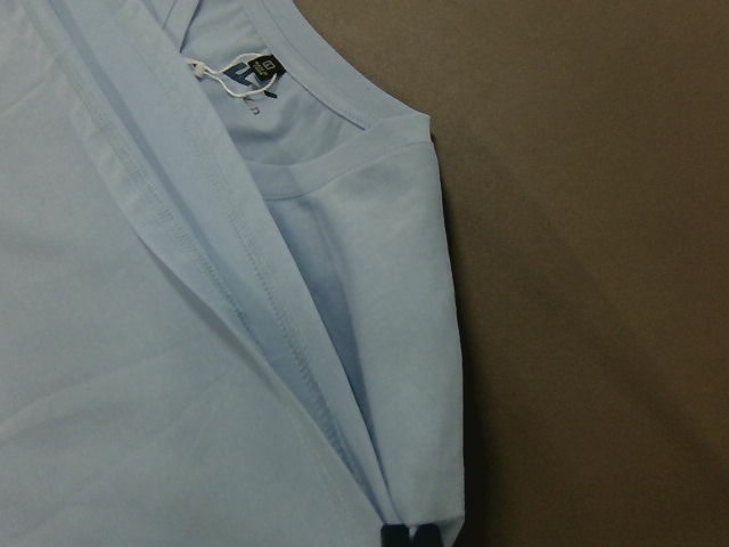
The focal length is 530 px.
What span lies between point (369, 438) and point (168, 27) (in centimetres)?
25.5

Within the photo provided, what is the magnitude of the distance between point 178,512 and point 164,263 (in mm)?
114

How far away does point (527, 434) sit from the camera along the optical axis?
20.6 cm

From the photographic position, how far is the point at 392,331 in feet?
0.673

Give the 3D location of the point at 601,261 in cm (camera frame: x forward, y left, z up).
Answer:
(21.6, -9.7, 0.4)

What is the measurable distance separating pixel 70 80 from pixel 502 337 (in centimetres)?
28.8

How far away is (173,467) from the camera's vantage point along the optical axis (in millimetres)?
235

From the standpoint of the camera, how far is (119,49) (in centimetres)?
30.6

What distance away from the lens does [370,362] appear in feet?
0.670

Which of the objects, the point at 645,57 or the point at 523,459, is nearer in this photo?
the point at 523,459

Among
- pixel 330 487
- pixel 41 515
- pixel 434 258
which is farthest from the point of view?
pixel 41 515

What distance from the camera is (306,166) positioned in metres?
0.259

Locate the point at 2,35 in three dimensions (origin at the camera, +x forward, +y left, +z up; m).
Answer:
(0.340, 0.236, 0.154)

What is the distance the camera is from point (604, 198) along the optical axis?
0.222m

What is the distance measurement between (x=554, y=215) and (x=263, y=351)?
0.138 m

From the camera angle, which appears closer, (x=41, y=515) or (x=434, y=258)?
(x=434, y=258)

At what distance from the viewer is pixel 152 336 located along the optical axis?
0.256m

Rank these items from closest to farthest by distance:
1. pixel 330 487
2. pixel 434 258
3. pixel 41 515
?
1. pixel 330 487
2. pixel 434 258
3. pixel 41 515

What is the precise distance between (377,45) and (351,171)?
0.072 metres

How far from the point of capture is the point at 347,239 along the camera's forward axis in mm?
237

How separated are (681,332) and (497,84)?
134mm

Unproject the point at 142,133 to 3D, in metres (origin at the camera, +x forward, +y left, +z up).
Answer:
(0.286, 0.121, 0.075)
